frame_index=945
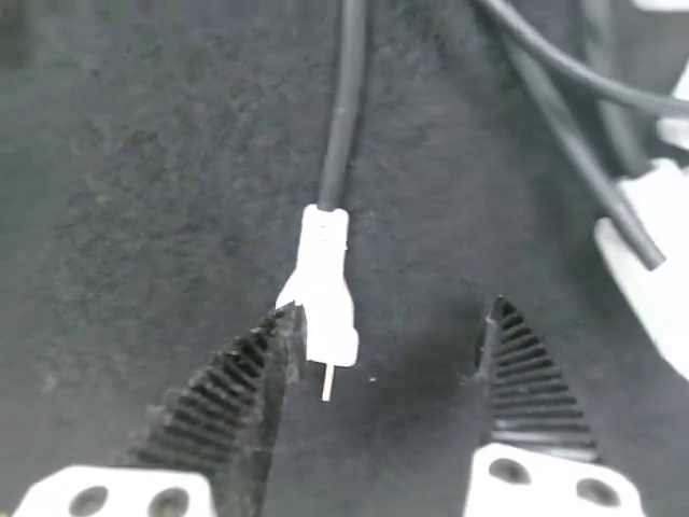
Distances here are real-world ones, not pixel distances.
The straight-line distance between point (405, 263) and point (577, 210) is 0.043m.
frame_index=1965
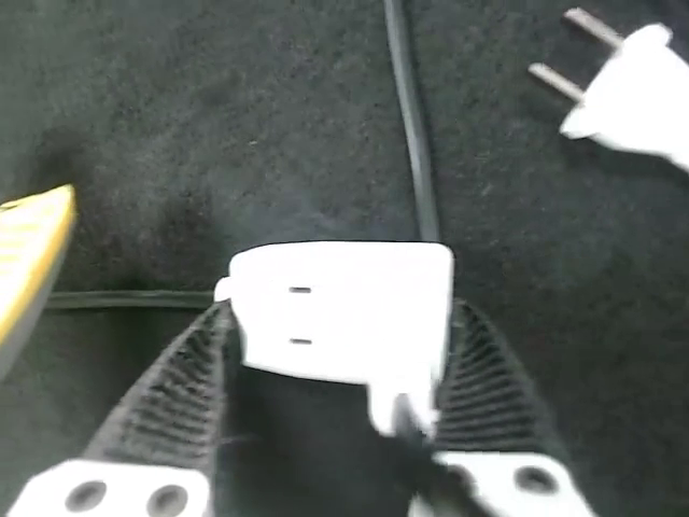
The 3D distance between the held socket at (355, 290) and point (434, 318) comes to 0.019m.
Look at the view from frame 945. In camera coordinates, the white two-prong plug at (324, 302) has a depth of 0.122m.
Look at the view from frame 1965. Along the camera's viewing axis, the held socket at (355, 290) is 0.112m out.
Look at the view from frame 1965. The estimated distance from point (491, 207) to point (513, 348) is 0.035m.
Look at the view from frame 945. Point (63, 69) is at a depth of 0.105m.
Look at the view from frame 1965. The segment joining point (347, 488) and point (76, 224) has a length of 0.105m.
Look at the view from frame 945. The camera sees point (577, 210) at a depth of 0.119m.
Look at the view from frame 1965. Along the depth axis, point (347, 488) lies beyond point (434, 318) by 0.024m.
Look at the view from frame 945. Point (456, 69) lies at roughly 0.106m from the camera.
